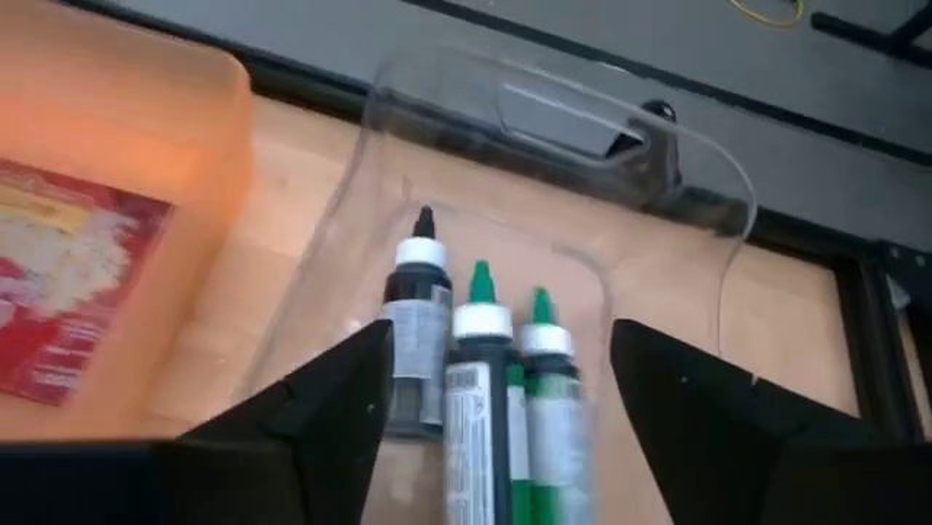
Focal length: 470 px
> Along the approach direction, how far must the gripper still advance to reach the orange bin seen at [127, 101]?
approximately 18.1 cm
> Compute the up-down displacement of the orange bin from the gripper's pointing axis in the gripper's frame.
up: 4.7 cm
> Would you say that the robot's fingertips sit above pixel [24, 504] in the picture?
yes
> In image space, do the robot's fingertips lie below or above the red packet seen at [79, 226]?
below
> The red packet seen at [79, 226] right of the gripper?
no
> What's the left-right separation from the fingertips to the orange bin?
left: 20.0 cm
